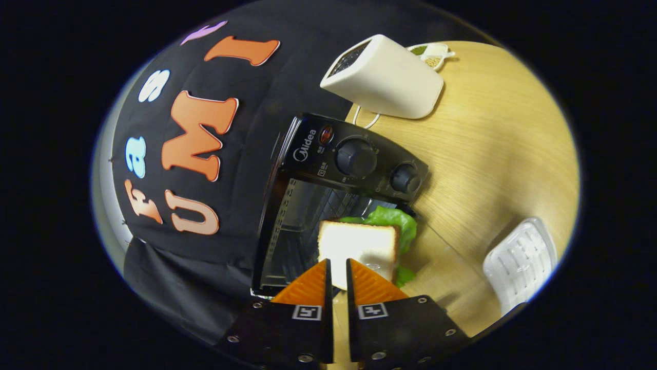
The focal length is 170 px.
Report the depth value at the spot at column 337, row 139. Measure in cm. roughly 13.0 centimetres
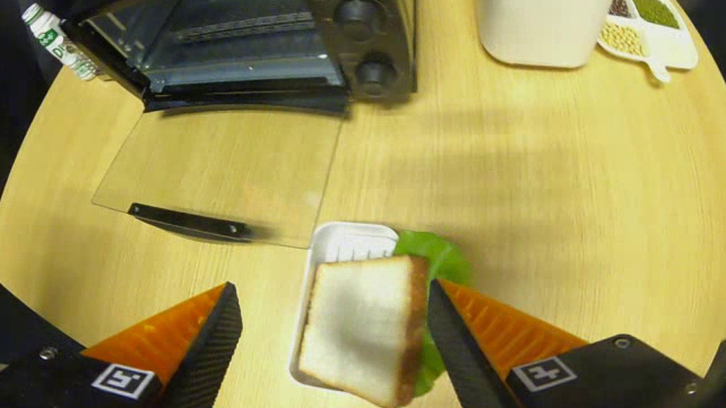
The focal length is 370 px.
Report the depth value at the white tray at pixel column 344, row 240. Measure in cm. roughly 27.4 centimetres
